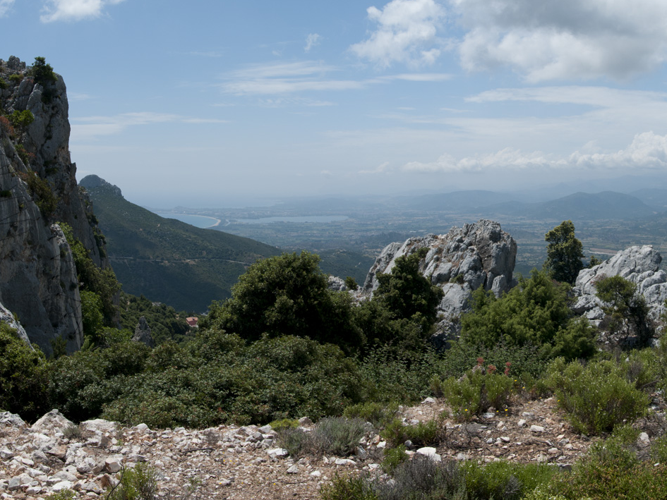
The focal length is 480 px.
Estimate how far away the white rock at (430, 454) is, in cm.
620.3
